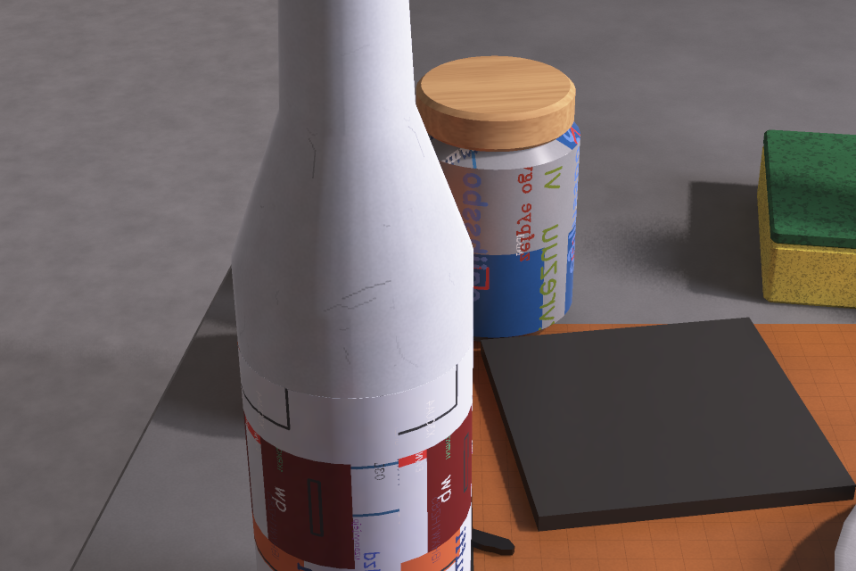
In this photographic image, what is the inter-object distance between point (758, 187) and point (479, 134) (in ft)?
0.67

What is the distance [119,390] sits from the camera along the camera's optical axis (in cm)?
206.1

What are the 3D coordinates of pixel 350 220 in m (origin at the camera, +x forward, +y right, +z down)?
(0.335, -0.018, -0.015)

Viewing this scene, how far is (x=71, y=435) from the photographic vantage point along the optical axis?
6.462 ft

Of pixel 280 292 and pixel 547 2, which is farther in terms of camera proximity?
pixel 547 2

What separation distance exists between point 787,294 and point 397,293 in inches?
12.04

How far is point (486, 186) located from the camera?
54.1 centimetres

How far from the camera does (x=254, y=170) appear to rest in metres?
2.66

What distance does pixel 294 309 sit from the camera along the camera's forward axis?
1.121 feet

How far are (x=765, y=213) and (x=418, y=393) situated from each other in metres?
0.32

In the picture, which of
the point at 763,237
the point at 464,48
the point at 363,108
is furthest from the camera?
the point at 464,48

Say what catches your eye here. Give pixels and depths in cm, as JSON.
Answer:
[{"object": "jar", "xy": [509, 183], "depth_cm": 54.0}]

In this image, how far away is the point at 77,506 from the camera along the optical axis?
184.2cm

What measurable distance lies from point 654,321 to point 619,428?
88 millimetres

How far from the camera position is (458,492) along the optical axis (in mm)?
385

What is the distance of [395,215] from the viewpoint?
338 millimetres

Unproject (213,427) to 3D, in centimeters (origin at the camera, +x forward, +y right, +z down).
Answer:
(53.6, -7.8, 5.2)

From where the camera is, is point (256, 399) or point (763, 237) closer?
point (256, 399)
